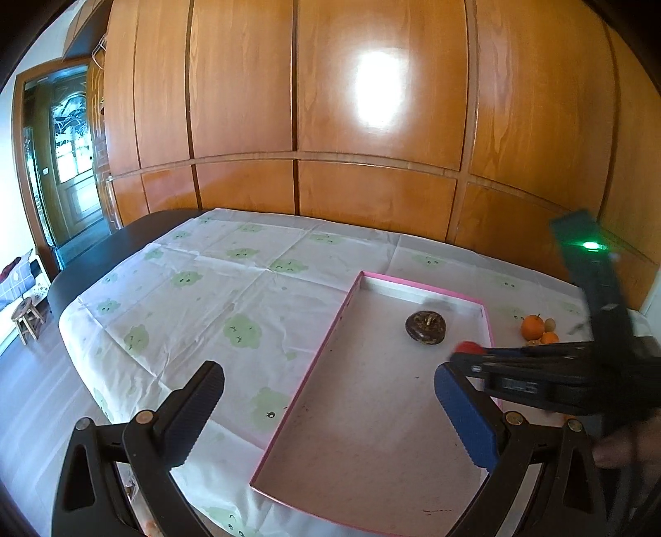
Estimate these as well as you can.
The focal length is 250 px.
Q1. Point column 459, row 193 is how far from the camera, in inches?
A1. 18.2

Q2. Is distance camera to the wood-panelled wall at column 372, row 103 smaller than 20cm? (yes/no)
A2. No

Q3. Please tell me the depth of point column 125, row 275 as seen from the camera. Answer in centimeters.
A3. 40.8

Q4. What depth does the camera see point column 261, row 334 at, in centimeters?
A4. 29.8

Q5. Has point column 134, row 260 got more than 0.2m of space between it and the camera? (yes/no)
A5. Yes

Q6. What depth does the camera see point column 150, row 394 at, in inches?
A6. 8.4

